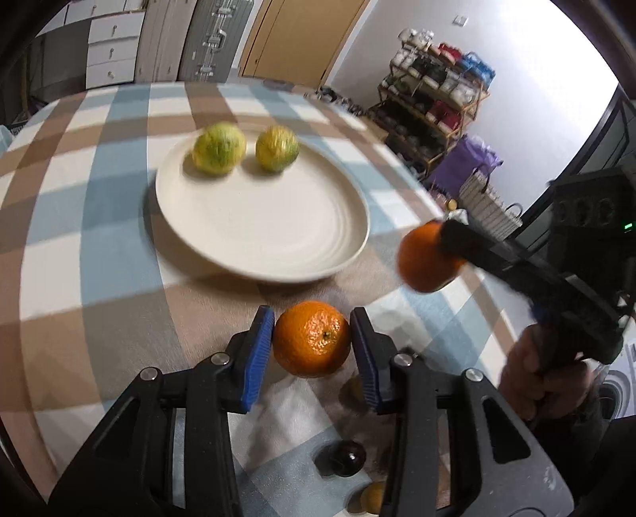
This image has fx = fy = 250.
Compare pixel <317, 67> with pixel <443, 296>: which one is closer to the camera? Reply in plain English.
Pixel <443, 296> sits closer.
What is the distance between the camera and the crowded wooden shelf rack seen at <433, 92>? Reply in plain English.
Depth: 1.47 meters.
which of pixel <152, 363> and the purple bag seen at <463, 165> does the camera see from farther away
Reply in plain English.
the purple bag seen at <463, 165>
Next: pixel <408, 449> or pixel <295, 163>, which is closer to the camera? Reply in plain English.
Pixel <408, 449>, by the look of it.
How far away from the viewer does pixel <426, 102> sit? Reply in plain English.
Somewhere near 1.56 meters.
Distance of pixel <405, 56> from the lens? Reply in plain English.
Somewhere near 1.48 meters.
how far between the purple bag seen at <463, 165> and the crowded wooden shelf rack seen at <433, 92>
Reply in plain English.
About 0.71 meters apart.
